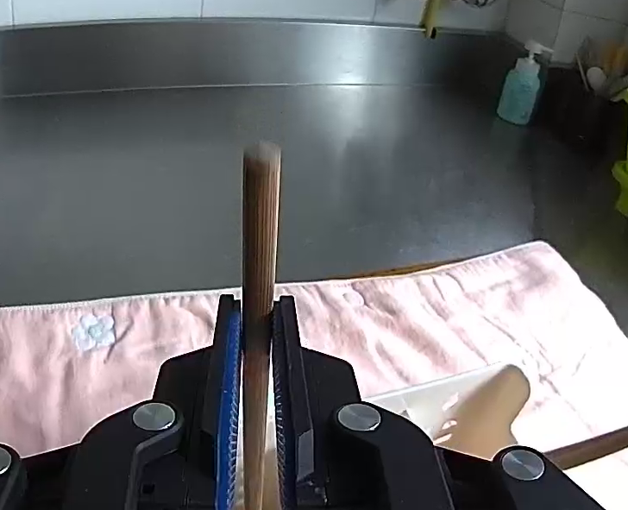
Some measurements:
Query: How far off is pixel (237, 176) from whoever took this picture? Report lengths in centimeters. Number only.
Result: 67.5
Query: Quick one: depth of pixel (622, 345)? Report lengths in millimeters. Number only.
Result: 503
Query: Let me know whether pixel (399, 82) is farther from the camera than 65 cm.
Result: yes
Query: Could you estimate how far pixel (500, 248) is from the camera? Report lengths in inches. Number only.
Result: 25.0
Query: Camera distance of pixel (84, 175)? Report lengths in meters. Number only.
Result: 0.623
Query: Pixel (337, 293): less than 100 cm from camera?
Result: yes
